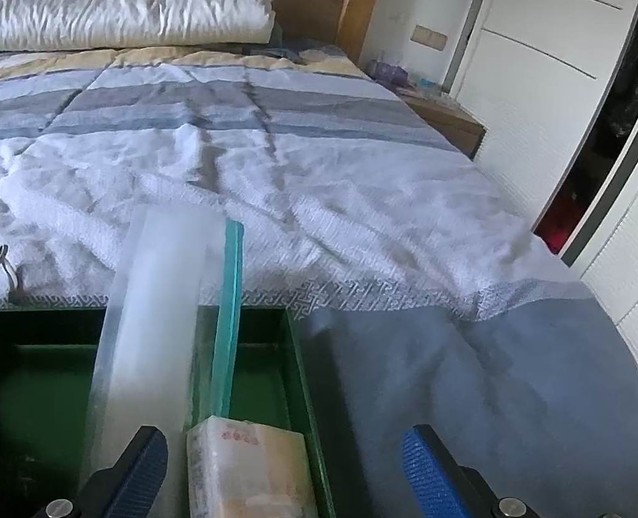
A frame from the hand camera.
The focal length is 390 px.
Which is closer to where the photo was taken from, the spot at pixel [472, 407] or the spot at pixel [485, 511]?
The spot at pixel [485, 511] is closer.

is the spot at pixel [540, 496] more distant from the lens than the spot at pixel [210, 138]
no

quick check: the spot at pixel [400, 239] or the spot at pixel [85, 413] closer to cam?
It's the spot at pixel [85, 413].

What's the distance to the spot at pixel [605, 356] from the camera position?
Around 32.3 centimetres.

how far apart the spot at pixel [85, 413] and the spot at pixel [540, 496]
About 28.2 centimetres.

